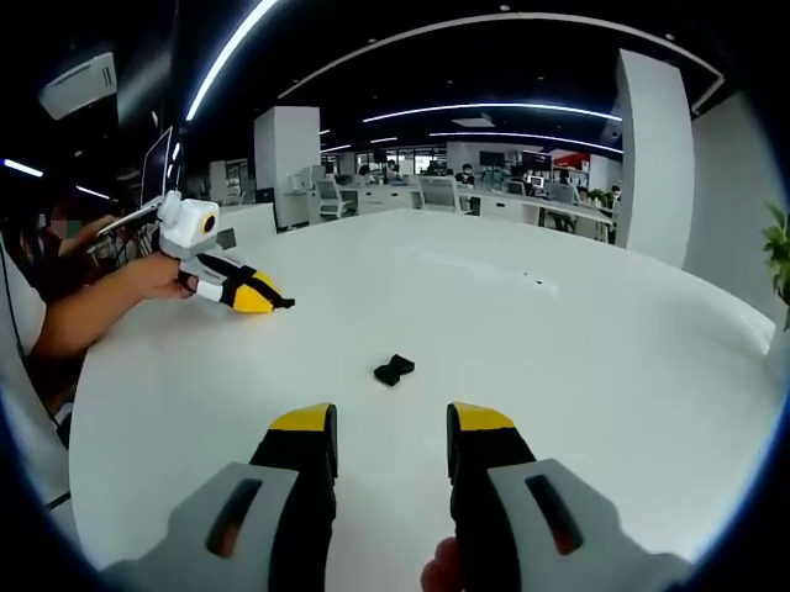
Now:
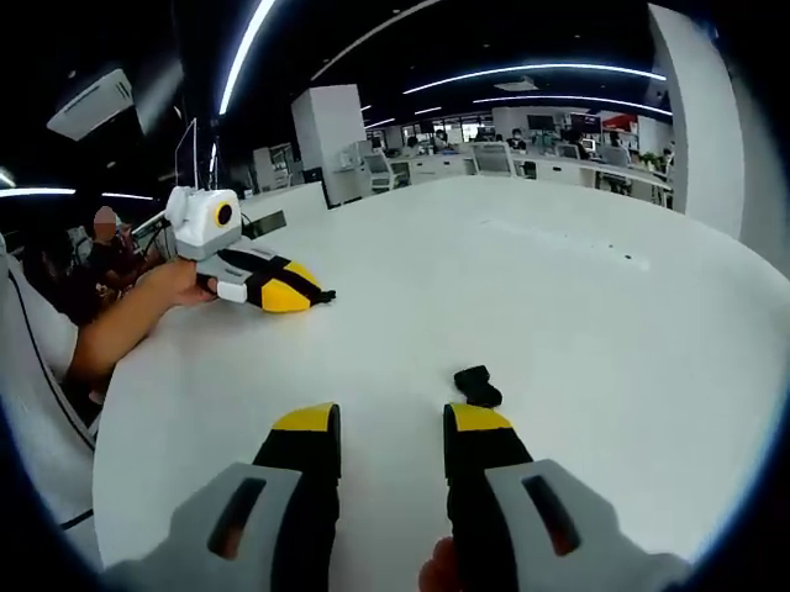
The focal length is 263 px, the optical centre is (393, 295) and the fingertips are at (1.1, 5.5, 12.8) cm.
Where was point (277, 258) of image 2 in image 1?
[245, 267]
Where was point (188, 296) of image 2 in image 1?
[162, 291]
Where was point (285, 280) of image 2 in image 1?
[254, 286]
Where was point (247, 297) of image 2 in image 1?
[221, 297]
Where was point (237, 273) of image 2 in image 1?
[215, 275]
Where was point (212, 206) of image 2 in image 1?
[203, 214]
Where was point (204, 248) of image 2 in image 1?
[190, 250]
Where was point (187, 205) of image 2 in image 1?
[180, 209]
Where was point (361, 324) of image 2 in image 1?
[314, 327]
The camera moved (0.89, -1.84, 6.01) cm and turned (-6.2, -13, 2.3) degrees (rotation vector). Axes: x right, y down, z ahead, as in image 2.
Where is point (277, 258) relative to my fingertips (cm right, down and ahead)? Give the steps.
Same point in image 1: (245, 267)
Lens distortion: too large to triangulate
Depth by eye: about 26.6 cm
Right of the camera: about -12.8 cm
Down from the camera: about -4.1 cm
Offset = (right, down, depth) - fingertips = (-12.8, -4.1, 26.6) - (1.1, 5.5, 12.8) = (-13.9, -9.6, 13.8) cm
Would closing now pinch that exact spot? no
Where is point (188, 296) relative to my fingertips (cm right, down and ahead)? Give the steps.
Same point in image 1: (162, 291)
Lens distortion: too large to triangulate
Depth by eye: about 22.4 cm
Right of the camera: about -22.6 cm
Down from the camera: about 0.1 cm
Offset = (right, down, depth) - fingertips = (-22.6, 0.1, 22.4) - (1.1, 5.5, 12.8) = (-23.7, -5.4, 9.6) cm
Would closing now pinch that exact spot? no
